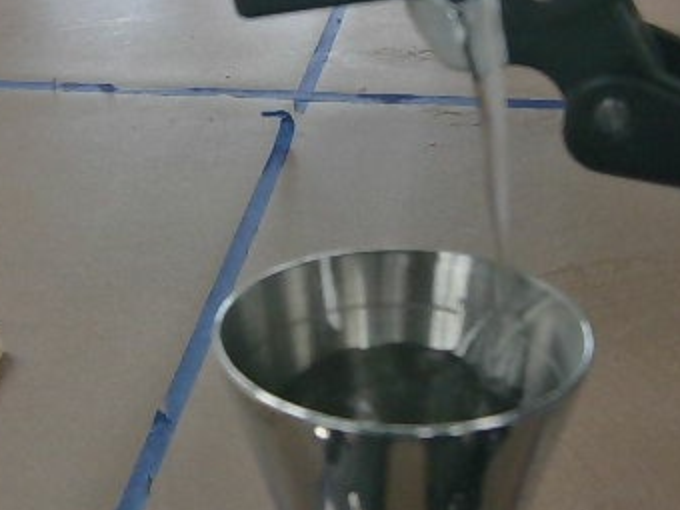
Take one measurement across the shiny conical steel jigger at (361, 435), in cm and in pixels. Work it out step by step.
Actual span: about 4.0 cm
Endpoints: (251, 435), (553, 435)
Span in the image = 553 - 251 = 302 px
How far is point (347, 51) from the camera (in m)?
0.652
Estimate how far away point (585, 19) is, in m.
0.123
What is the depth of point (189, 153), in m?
0.554
